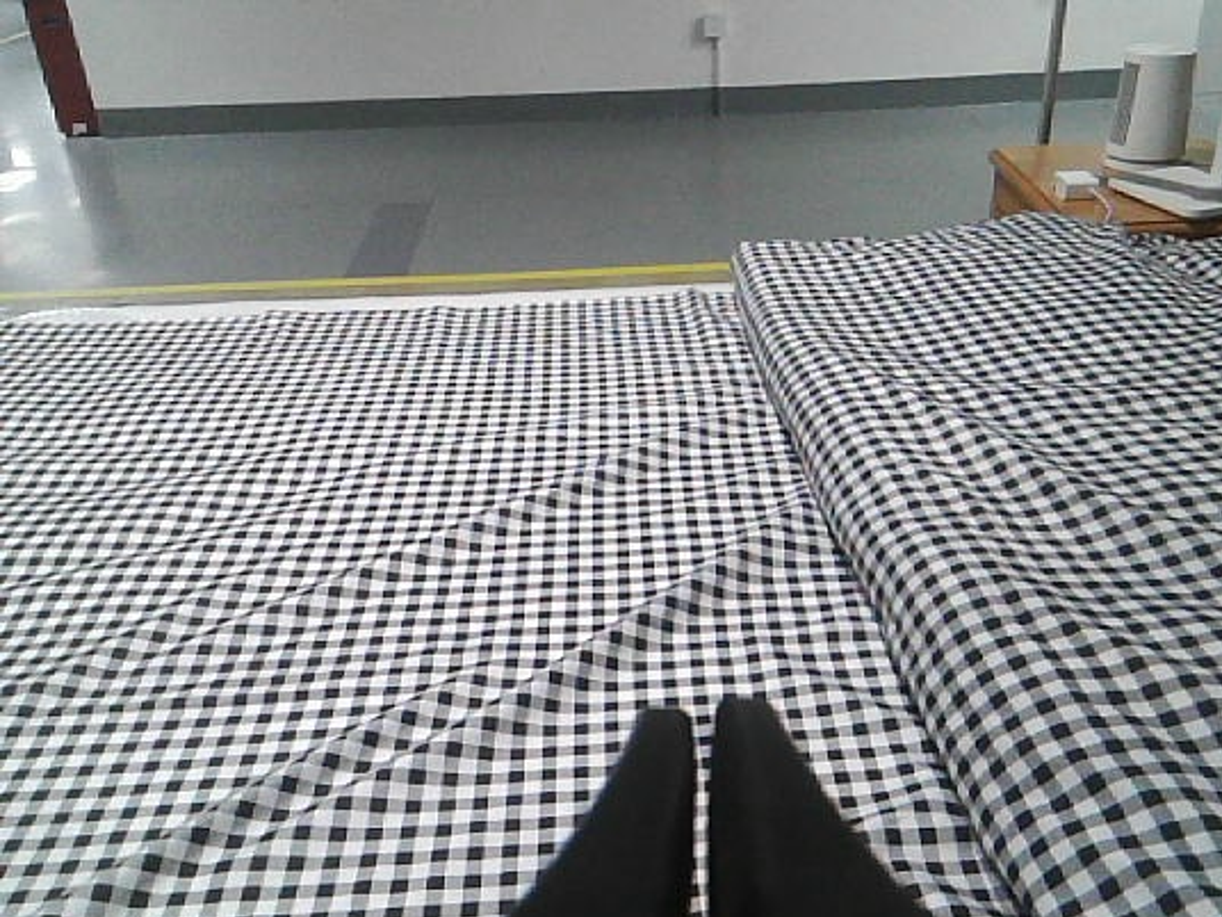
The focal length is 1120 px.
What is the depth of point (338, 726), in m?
0.780
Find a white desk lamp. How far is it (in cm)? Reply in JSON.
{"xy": [1198, 192], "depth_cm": 177.1}
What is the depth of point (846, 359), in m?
1.111
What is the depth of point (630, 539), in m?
0.978
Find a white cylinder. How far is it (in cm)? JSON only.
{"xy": [1152, 112], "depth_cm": 190.2}
